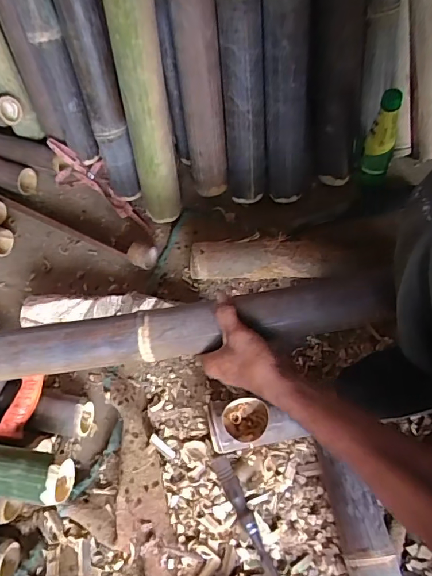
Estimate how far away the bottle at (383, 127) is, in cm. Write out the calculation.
Edge pixels: (392, 88), (372, 176)
Physical size ≈ 15.8 cm
Size in the image = √((392 − 372)² + (176 − 88)²) = 90 px
Focal length ≈ 440 px
Depth = focal length × physical size / size in the image = 440 × 15.8 / 90 = 77.2 cm
